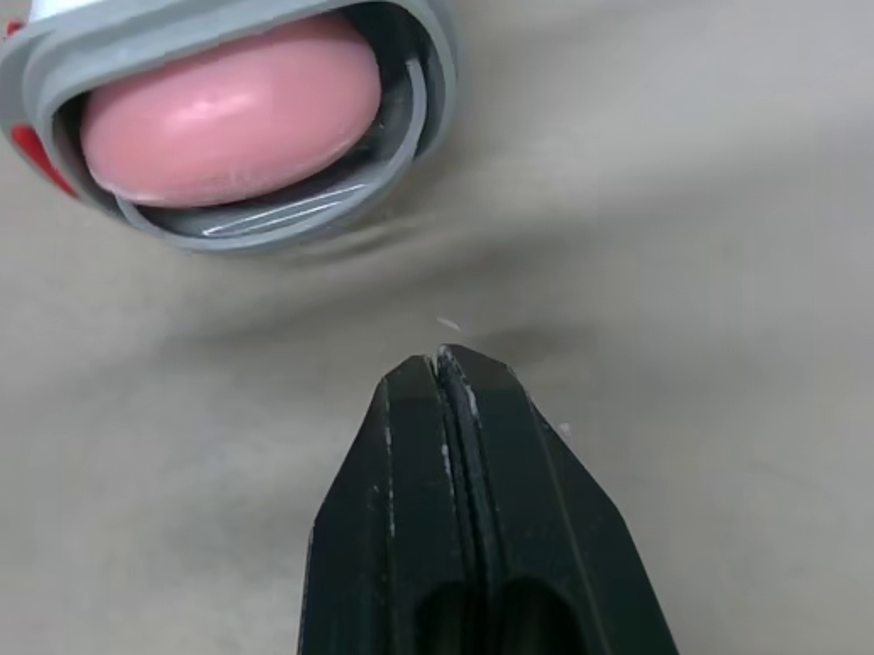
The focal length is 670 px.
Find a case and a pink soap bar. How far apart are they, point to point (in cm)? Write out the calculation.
Case: pixel (221, 5), depth ≈ 9.6 cm
Pink soap bar: pixel (232, 114), depth ≈ 9.8 cm
Difference across the image ≈ 1.5 cm
Depth difference = 9.8 - 9.6 = 0.2 cm
Straight-line distance = √(difference across the image² + depth difference²) = √(1.5² + 0.2²) = 1.5 cm
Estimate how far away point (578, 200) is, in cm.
13.1
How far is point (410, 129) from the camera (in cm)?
11.1
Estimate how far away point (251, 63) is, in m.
0.10
